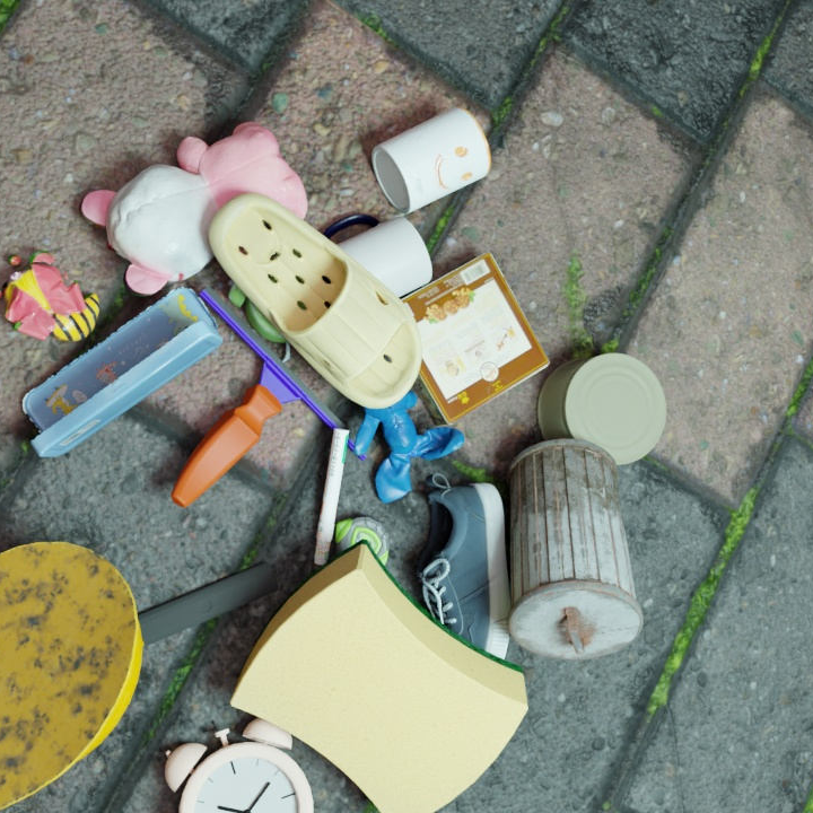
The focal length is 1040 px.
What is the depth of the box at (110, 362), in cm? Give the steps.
Opposite edges: (29, 443), (212, 316)
True size across the view ~ 21.7 cm
Apparent size = sqrt((212 - 29)**2 + (443 - 316)**2) = 223 px
Depth = focal length * true size / apparent size = 1040 * 21.7 / 223 = 101.2 cm
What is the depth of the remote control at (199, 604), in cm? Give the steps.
Opposite edges: (140, 629), (275, 574)
True size across the view ~ 15.0 cm
Apparent size = sqrt((275 - 140)**2 + (629 - 574)**2) = 146 px
Depth = focal length * true size / apparent size = 1040 * 15.0 / 146 = 106.8 cm
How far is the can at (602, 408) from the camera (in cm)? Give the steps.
Opposite edges: (537, 408), (666, 408)
True size across the view ~ 14.6 cm
Apparent size = 666 - 537 = 129 px
Depth = focal length * true size / apparent size = 1040 * 14.6 / 129 = 117.7 cm
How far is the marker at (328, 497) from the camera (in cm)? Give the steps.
Opposite edges: (341, 428), (320, 566)
True size across the view ~ 14.8 cm
Apparent size = sqrt((341 - 320)**2 + (566 - 428)**2) = 140 px
Depth = focal length * true size / apparent size = 1040 * 14.8 / 140 = 109.9 cm
